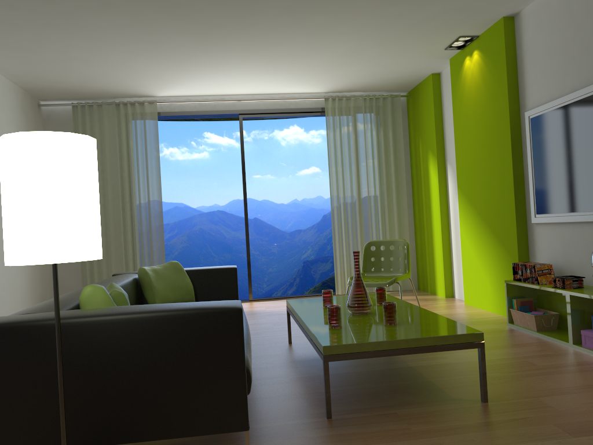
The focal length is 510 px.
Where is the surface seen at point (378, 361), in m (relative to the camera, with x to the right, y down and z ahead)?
(0.54, 0.92, 3.39)

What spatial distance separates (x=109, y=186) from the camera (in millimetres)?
6269

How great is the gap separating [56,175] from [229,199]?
1124cm

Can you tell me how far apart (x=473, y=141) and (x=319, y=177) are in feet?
25.8

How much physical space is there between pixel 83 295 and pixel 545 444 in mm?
1969

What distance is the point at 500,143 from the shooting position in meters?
4.59

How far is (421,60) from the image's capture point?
552 cm

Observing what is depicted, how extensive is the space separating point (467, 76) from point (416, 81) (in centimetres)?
123

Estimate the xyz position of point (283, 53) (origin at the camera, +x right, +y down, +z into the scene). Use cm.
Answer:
(-13, -166, 505)

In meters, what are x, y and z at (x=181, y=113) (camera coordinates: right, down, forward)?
(-1.46, -1.38, 6.53)

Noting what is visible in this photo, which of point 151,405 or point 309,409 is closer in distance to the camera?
point 151,405

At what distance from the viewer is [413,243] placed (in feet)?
22.6

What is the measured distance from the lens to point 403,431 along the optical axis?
2236 millimetres

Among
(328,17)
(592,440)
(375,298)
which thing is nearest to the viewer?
(592,440)

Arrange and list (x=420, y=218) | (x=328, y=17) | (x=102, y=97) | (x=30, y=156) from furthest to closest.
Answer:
(x=420, y=218) → (x=102, y=97) → (x=328, y=17) → (x=30, y=156)

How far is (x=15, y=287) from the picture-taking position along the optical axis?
208 inches

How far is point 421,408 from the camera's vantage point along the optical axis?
250 cm

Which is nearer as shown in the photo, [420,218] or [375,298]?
[375,298]

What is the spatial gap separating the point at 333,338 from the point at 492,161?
294 centimetres

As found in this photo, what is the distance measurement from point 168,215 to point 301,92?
22.1 ft

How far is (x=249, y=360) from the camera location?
240cm

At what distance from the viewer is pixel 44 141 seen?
60.1 inches

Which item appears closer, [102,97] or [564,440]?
[564,440]
